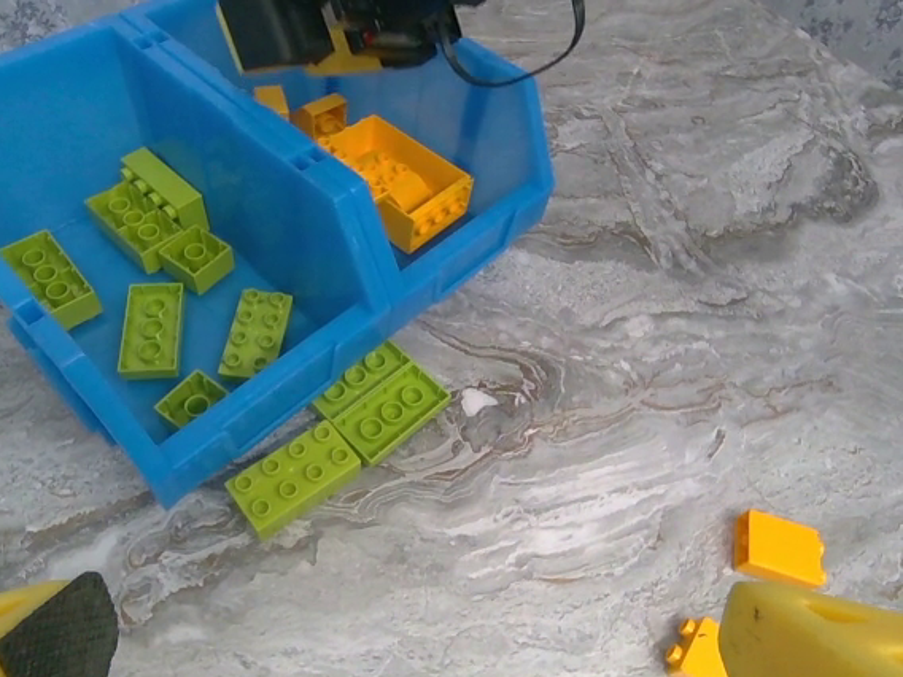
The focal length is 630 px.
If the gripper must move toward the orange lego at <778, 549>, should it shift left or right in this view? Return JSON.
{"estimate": "right"}
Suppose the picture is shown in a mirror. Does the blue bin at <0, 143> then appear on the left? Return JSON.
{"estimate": "no"}
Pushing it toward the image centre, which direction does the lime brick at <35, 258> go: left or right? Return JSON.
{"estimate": "right"}
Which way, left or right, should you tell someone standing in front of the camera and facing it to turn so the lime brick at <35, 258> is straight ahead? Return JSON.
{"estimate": "right"}
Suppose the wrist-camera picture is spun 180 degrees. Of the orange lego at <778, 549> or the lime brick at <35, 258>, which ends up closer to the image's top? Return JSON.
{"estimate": "the orange lego"}
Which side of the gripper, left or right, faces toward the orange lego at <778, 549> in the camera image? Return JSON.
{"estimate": "right"}
